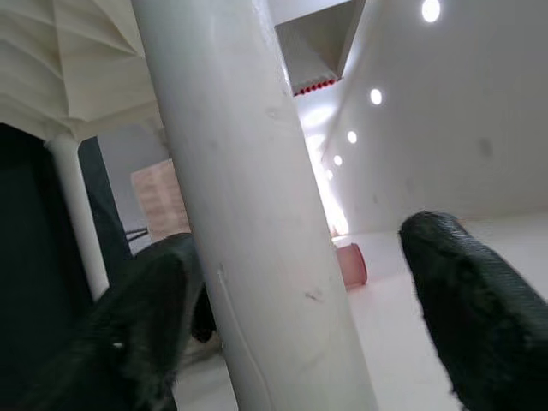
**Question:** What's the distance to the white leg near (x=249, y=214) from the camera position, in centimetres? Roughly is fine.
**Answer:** Looks like 8 centimetres.

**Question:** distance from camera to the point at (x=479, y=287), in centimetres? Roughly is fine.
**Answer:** Maybe 6 centimetres.

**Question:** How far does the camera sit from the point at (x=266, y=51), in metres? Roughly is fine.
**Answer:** It's roughly 0.08 metres from the lens.

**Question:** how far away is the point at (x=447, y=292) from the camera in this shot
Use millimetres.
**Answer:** 73 millimetres, roughly.

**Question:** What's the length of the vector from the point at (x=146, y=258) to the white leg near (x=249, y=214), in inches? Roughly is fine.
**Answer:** roughly 1 inch

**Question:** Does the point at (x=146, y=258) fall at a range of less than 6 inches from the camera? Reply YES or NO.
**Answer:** YES

